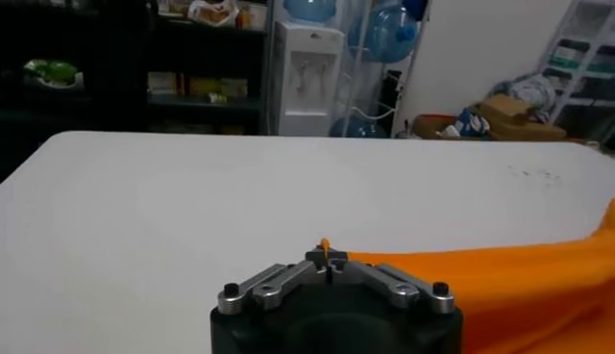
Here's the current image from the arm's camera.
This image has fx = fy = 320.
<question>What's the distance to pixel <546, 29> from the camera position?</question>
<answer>2.26 m</answer>
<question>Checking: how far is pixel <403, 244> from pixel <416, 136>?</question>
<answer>2.09 m</answer>
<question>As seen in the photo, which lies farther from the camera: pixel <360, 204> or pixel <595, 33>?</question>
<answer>Pixel <595, 33></answer>
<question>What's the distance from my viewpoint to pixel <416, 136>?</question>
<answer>2.33 m</answer>
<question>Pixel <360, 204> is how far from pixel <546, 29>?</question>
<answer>2.68 m</answer>
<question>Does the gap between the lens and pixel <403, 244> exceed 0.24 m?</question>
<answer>Yes</answer>
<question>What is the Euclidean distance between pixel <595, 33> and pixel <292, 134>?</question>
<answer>2.37 m</answer>
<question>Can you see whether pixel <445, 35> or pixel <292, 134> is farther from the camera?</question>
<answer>Pixel <445, 35></answer>
